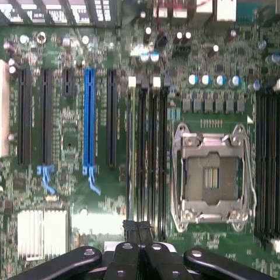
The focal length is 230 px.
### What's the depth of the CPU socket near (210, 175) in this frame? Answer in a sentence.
I'd estimate 224 millimeters.

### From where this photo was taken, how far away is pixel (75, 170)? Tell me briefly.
216 millimeters from the camera.

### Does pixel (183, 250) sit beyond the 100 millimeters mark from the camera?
yes

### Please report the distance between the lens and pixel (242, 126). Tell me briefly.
Somewhere near 229 millimeters.

